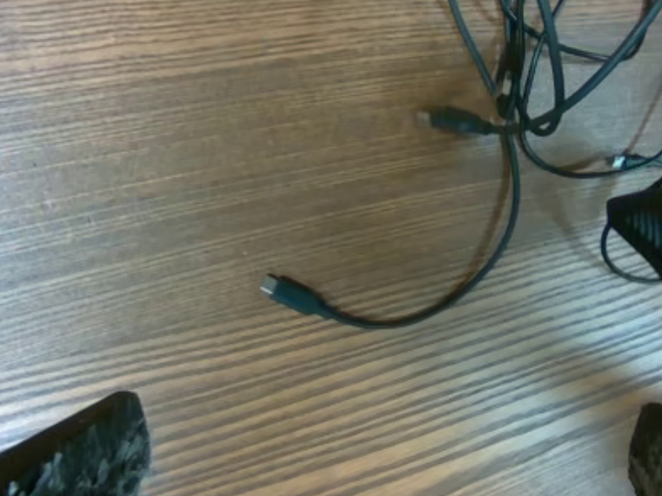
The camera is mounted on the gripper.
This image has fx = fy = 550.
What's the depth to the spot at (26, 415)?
27.1 cm
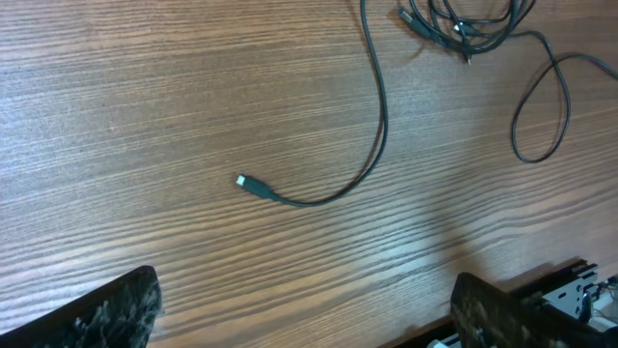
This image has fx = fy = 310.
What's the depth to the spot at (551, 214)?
43.3 cm
